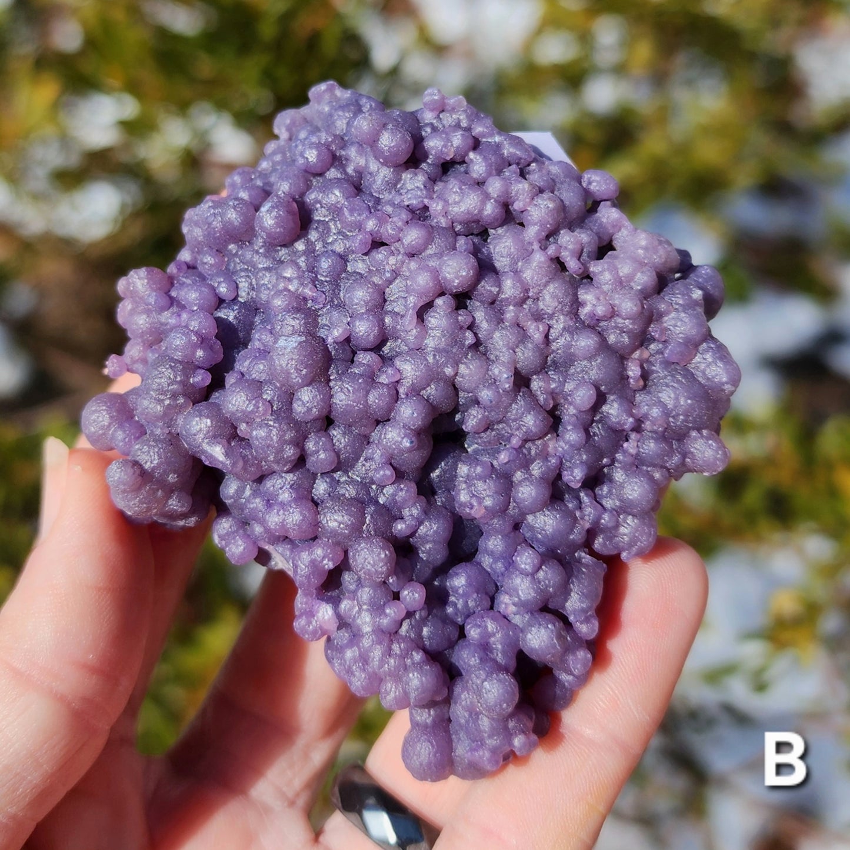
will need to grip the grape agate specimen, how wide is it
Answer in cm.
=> 9.6
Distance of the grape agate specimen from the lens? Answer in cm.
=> 19.1
